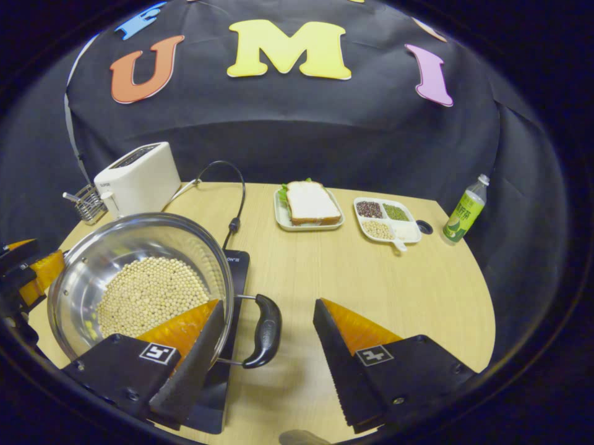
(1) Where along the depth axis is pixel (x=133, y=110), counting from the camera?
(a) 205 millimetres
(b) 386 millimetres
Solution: (b)
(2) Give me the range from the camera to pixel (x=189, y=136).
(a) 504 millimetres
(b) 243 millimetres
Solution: (a)
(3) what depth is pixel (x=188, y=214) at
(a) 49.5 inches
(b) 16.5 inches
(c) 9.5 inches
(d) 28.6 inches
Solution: (b)
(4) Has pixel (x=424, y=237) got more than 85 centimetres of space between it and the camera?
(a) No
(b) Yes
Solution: (a)
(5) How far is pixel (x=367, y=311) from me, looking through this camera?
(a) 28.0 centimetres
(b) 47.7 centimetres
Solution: (a)
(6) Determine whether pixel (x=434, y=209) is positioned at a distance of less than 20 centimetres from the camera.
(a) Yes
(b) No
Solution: (b)
